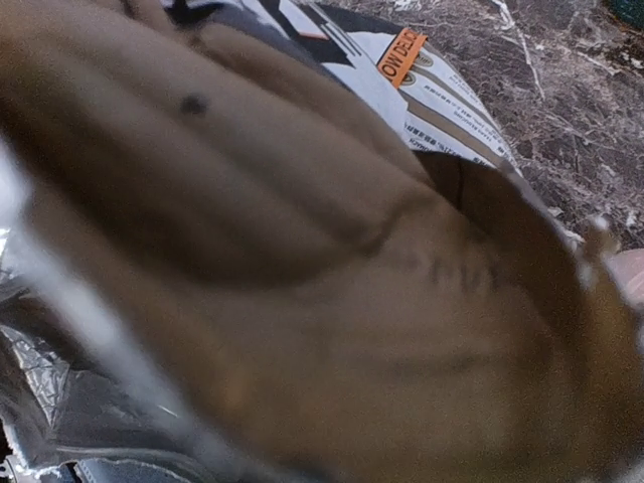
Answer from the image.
> How far away does the spot at pixel column 488, row 78 sit from the point where this was shot? Give it in centimeters. Return JSON.
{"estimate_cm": 27.3}
> How much farther from the camera is the spot at pixel column 522, row 100 than the spot at pixel column 436, row 56? Give it in centimeters. Return JSON.
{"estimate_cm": 10.5}
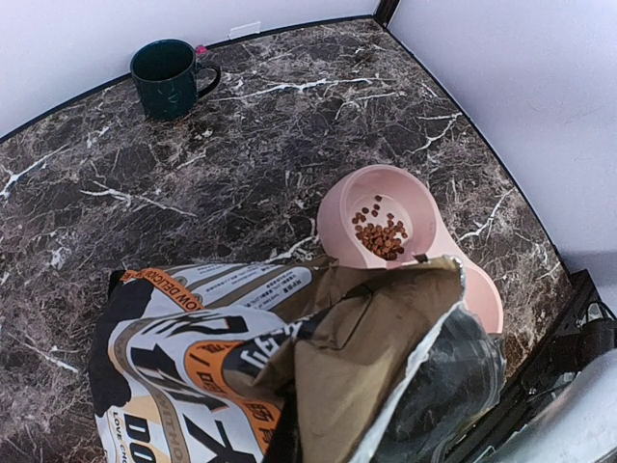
> How far away does the spot at pixel column 67, row 186 sit from the point where this was shot? Give it in centimeters. Return JSON.
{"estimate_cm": 36.9}
> How much farther from the camera is the spot at pixel column 468, row 41 than the spot at pixel column 250, row 179? Give it in centimeters. Return JSON.
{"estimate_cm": 10.5}
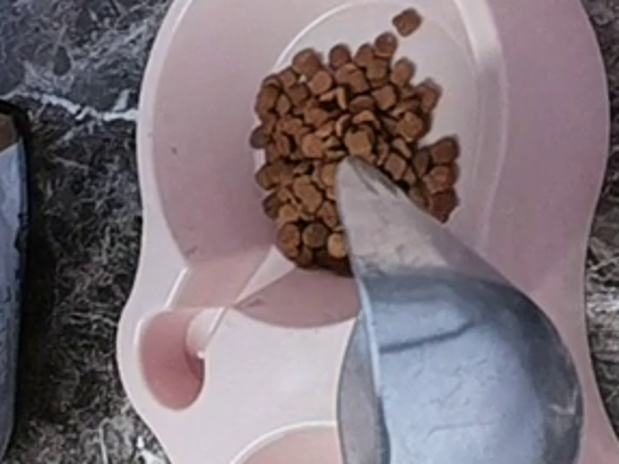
> How far away does the spot at pixel column 529, row 124 sit from the point where this was shot? Give it in centimeters. Return JSON.
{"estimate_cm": 18.1}
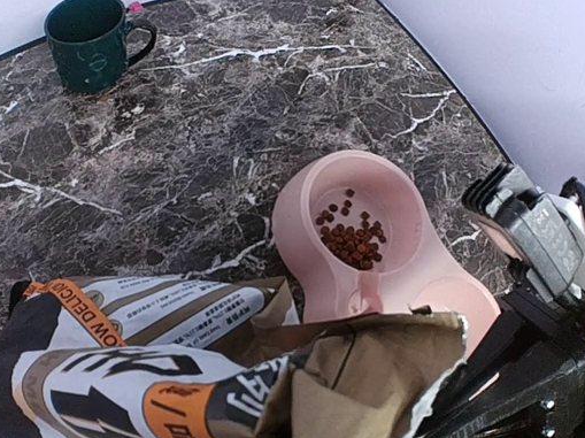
> How far away does the spot at pixel column 140, row 319 sit from the point where this was shot? Give it in centimeters. Return JSON.
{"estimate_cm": 18.3}
